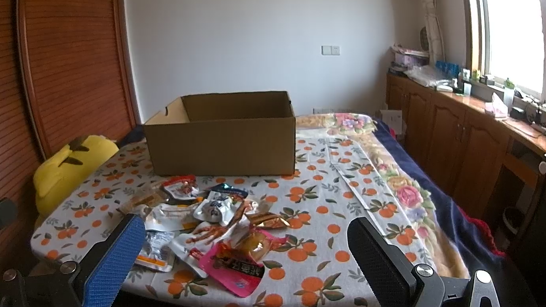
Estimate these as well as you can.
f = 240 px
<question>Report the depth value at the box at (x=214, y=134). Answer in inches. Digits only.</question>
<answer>18</answer>
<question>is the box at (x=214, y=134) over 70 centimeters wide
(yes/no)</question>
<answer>No</answer>
